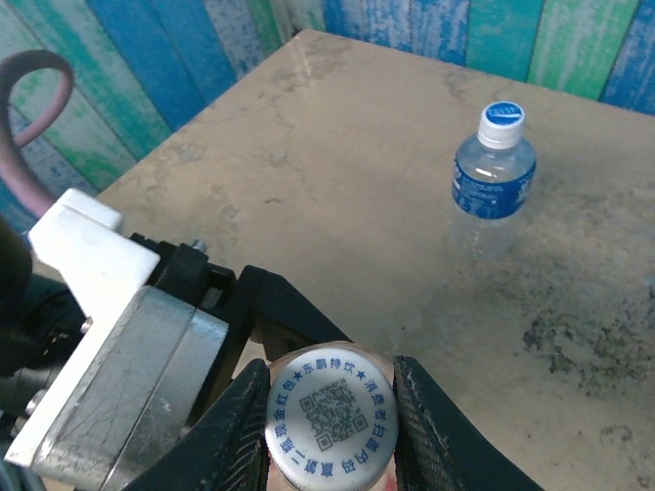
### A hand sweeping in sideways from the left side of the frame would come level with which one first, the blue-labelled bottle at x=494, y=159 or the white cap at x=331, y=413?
the white cap

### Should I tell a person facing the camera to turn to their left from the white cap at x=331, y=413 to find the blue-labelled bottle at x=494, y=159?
yes

